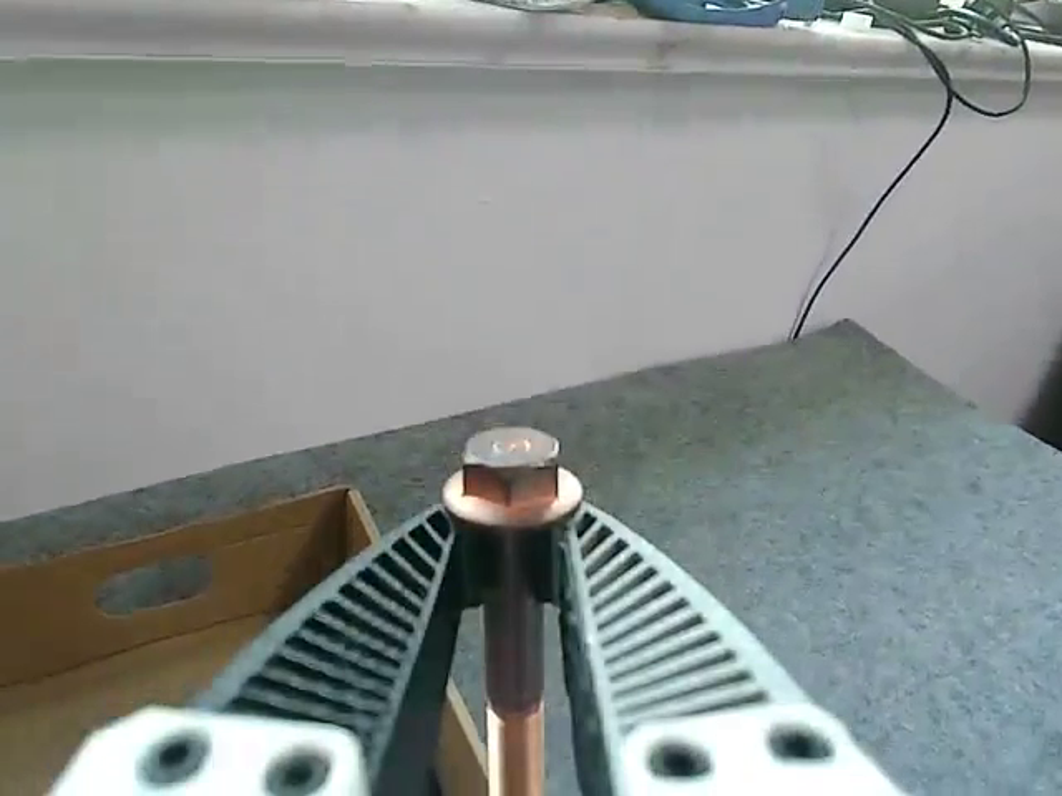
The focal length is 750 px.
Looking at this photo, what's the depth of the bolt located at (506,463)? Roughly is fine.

11 centimeters.

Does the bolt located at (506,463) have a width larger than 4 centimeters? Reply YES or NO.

NO

